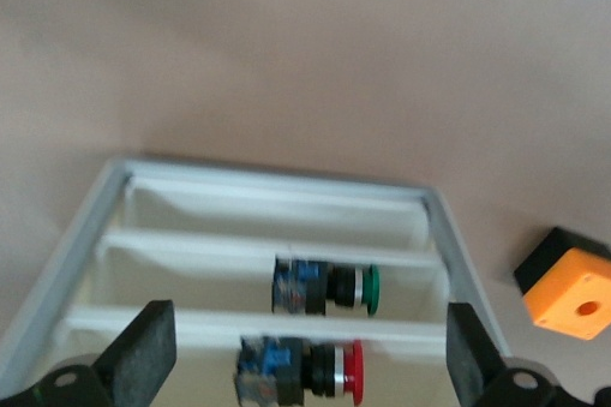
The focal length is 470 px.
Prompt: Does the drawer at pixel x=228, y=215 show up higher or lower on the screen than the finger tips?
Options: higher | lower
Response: higher

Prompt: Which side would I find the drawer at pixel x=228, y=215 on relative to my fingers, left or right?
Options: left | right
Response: left

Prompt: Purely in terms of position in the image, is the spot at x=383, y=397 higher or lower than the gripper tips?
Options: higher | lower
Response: lower

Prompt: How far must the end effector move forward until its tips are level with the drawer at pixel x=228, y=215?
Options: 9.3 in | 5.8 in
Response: 9.3 in

